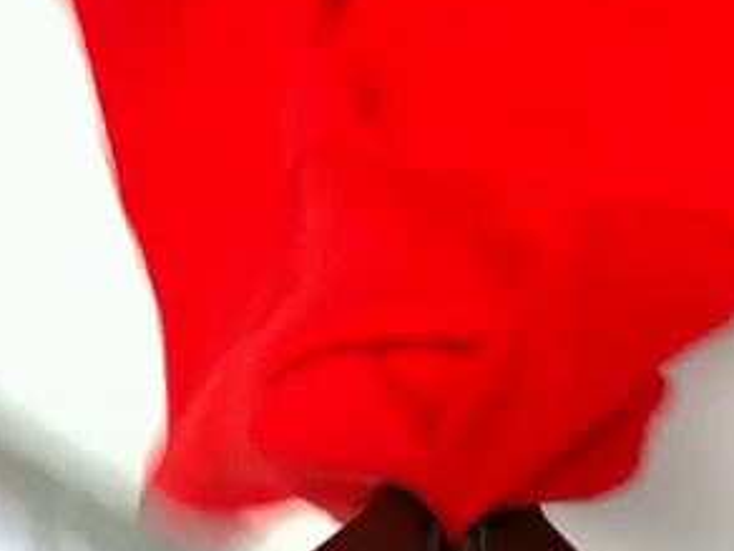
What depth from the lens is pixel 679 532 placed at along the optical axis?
31.3cm

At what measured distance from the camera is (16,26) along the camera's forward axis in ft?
1.363

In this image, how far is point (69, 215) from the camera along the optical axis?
1.338ft

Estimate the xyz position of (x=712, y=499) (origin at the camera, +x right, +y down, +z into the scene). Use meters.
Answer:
(0.113, 0.074, 0.308)

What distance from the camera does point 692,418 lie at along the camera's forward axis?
0.311 meters

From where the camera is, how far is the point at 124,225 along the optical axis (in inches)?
15.56

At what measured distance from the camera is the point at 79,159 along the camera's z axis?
40.5 cm

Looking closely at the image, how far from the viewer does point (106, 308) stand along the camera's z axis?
1.318ft

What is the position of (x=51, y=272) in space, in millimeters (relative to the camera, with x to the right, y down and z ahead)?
(-123, 0, 412)

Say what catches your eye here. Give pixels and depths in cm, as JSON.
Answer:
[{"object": "red fabric", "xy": [659, 54], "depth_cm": 26.0}]

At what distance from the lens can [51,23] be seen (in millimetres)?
409
